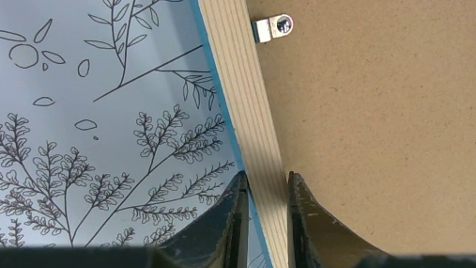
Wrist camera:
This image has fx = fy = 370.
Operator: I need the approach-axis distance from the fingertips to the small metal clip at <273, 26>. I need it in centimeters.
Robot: 3.3 centimeters
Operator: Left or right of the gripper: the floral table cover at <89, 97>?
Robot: left
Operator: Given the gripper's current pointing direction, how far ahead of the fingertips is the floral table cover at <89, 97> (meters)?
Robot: 0.013 meters
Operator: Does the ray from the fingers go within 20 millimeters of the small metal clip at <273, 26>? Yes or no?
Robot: no
